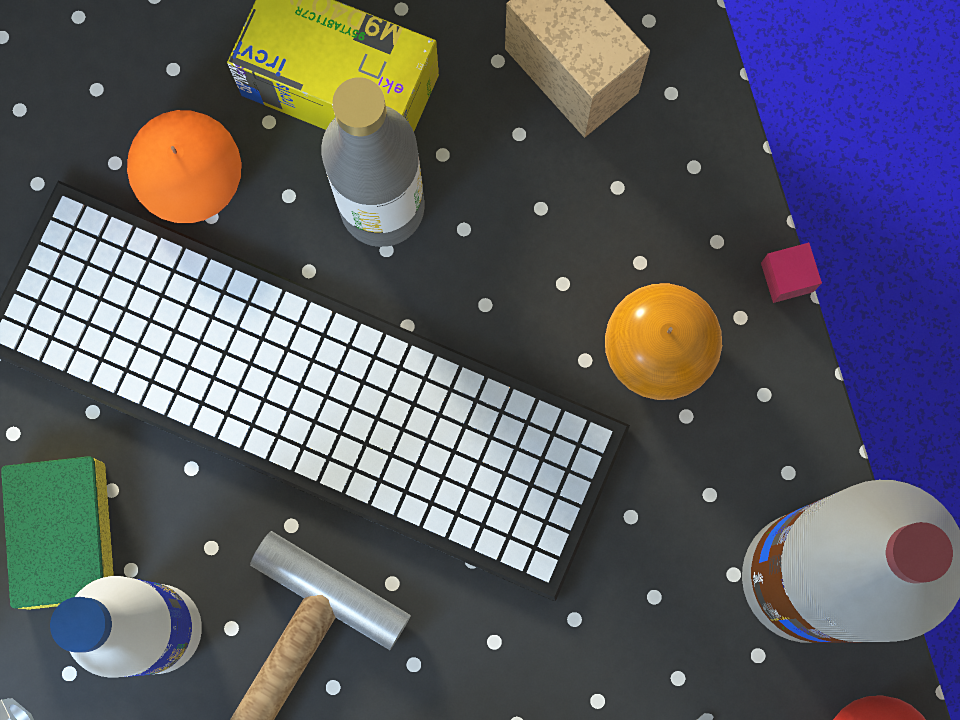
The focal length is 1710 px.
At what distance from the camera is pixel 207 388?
1169 mm

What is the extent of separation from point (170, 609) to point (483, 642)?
0.728ft

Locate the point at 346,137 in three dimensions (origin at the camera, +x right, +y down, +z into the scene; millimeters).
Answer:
(-79, -131, 1004)

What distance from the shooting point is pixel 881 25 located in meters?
1.913

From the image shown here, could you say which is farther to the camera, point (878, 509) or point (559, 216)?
point (559, 216)

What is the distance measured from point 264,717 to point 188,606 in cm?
8.8

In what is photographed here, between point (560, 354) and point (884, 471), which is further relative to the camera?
point (884, 471)

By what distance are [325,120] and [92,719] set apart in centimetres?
43.8

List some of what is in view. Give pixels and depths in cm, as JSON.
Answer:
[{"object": "box", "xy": [326, 52], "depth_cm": 114.8}, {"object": "hammer", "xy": [311, 621], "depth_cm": 113.1}]

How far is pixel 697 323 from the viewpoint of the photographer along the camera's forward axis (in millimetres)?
1121

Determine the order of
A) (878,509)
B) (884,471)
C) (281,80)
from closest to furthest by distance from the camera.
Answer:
(878,509) → (281,80) → (884,471)

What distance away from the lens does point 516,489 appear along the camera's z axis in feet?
3.787

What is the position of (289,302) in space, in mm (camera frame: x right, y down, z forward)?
(-131, -40, 1176)

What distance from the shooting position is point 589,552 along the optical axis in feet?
3.819

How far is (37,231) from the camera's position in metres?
1.188

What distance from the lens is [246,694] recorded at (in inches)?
44.53

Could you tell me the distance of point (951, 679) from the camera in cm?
179.3

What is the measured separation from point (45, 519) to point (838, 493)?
52.1 centimetres
